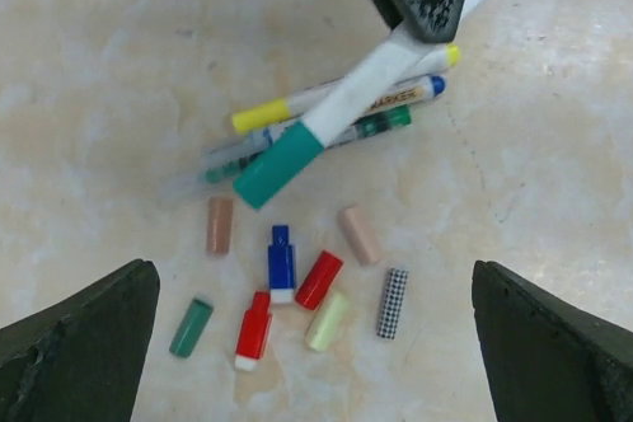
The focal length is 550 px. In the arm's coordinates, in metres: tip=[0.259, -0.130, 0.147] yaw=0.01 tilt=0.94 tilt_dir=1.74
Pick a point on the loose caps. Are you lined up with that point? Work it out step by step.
Loose caps: at (320, 280)
Spot straight below the gripper: (366, 260)
Gap right in the image ≈ -0.024 m
Gap up in the image ≈ -0.010 m
Image right, in the arm's axes = (cos(yaw), sin(yaw)) = (cos(0.01), sin(0.01)) = (1.000, 0.010)
Image up, in the arm's axes = (-sin(yaw), cos(yaw)) = (-0.010, 1.000)
Move = gap right × image right + gap up × image up = -0.024 × (1.000, 0.010) + (-0.010) × (-0.010, 1.000) = (-0.024, -0.010) m
Target = tip + move = (0.259, -0.130) + (-0.024, -0.010) = (0.235, -0.140) m
Length of the move = √((-0.024)² + (-0.010)²) = 0.026 m
Lined up (within 0.02 m)? 0.026 ≥ 0.02, so no
